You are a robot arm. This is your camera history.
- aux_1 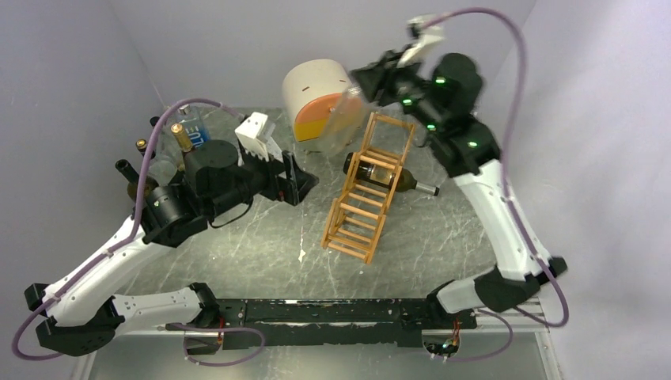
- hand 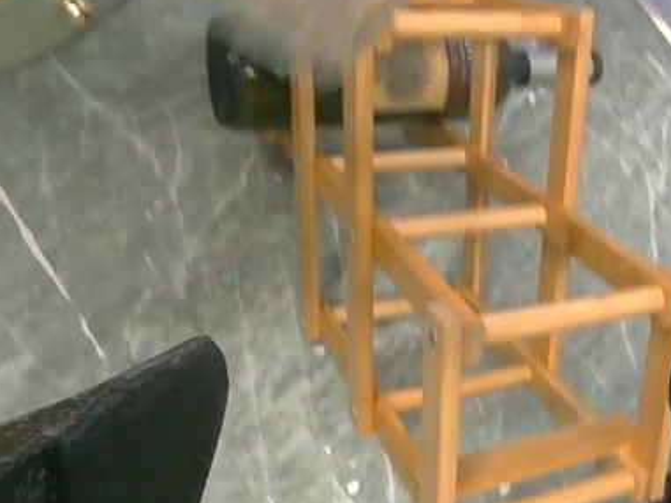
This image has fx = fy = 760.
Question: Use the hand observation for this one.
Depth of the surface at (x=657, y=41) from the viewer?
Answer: 72.1 centimetres

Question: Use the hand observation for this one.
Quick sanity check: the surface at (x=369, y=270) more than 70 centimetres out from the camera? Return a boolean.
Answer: false

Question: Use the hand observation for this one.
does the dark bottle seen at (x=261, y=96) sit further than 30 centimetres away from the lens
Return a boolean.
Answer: true

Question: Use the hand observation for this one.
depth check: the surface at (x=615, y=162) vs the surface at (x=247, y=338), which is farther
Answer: the surface at (x=615, y=162)

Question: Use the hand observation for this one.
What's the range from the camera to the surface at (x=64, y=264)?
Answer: 51.8 centimetres

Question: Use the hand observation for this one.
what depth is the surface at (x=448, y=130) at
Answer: 52.6 centimetres

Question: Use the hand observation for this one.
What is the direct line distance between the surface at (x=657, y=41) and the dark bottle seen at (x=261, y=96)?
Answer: 44.9 centimetres

